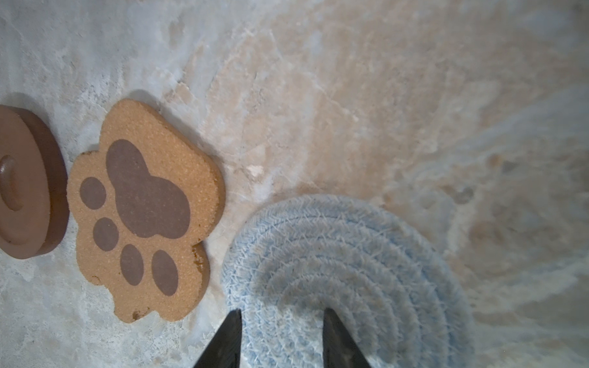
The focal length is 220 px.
Which object, the spot at <170, 110> or the spot at <436, 343>, has more distance to the camera?
[A] the spot at <436, 343> [B] the spot at <170, 110>
B
What's the distance between the spot at <61, 83> and the table seen at <499, 208>?
[A] 53.2 cm [B] 26.7 cm
B
What distance separates the spot at <409, 300> from the spot at <170, 110>?
[A] 15.1 cm [B] 58.4 cm [C] 29.8 cm
A
